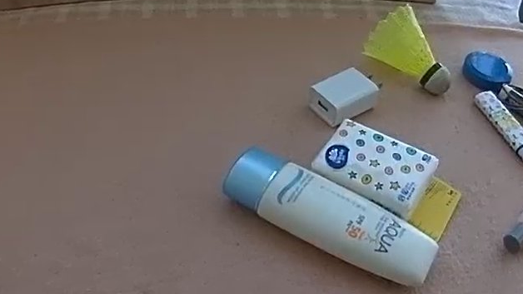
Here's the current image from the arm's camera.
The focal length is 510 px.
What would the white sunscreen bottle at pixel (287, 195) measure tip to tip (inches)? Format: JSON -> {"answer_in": 5.7}
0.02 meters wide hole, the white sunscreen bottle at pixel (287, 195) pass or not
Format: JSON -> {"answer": false}
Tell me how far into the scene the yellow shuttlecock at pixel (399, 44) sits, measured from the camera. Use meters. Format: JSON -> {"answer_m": 0.420}
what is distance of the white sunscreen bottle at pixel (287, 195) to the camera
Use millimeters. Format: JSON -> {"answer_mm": 325}
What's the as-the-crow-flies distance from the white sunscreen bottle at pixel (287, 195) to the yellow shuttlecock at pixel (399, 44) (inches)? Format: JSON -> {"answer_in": 7.6}
